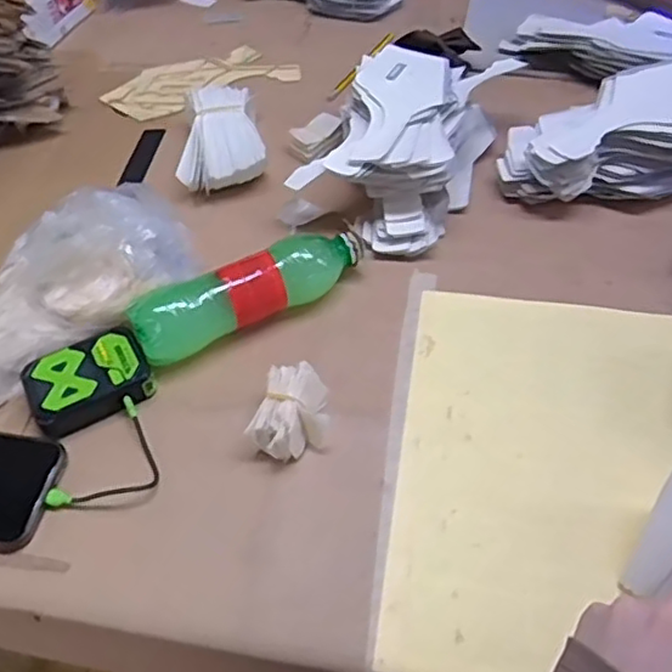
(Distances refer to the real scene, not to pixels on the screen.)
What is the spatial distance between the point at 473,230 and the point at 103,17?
639 millimetres

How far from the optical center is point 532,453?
521 millimetres

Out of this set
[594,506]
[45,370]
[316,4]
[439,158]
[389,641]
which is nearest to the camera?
[389,641]

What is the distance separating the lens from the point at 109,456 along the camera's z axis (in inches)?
20.64

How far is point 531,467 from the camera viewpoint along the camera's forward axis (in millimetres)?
514

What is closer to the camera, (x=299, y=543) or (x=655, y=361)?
(x=299, y=543)

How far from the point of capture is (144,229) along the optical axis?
59.7 centimetres

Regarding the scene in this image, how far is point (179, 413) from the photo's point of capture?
54.5 centimetres

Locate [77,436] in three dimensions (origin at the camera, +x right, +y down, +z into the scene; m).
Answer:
(-0.195, 0.075, 0.534)

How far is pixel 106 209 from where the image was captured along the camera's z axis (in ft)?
1.99

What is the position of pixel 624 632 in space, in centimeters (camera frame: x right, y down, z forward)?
(12.7, 13.0, 31.2)

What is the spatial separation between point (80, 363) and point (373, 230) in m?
0.28

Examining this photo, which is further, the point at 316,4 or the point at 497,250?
the point at 316,4

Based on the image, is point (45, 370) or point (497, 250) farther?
point (497, 250)

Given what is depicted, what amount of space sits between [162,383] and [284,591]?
0.19 m

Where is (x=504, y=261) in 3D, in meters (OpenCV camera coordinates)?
(0.157, -0.069, 0.639)

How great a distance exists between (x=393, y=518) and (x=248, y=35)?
70.0 centimetres

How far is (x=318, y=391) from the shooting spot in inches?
21.04

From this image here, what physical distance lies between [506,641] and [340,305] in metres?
0.30

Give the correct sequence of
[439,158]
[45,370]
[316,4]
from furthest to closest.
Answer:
[316,4] → [439,158] → [45,370]

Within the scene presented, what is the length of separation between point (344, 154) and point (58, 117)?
35.1cm

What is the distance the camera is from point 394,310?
2.045 feet

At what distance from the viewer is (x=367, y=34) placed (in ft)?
2.99
